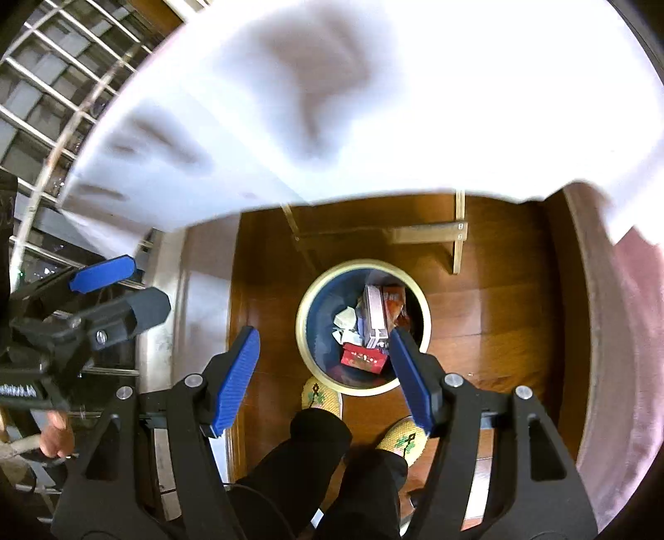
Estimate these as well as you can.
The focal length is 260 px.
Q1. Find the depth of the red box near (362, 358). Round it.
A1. It's roughly 0.51 m from the lens.

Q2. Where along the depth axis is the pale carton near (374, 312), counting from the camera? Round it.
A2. 0.52 m.

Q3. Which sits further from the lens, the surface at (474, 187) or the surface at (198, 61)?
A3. The surface at (474, 187) is further away.

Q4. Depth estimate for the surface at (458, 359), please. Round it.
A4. About 0.56 m from the camera.

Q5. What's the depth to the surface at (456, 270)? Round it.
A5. Somewhere near 0.62 m.

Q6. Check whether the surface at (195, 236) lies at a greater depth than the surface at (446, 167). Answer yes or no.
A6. Yes

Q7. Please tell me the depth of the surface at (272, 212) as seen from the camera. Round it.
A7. I'd say 0.90 m.

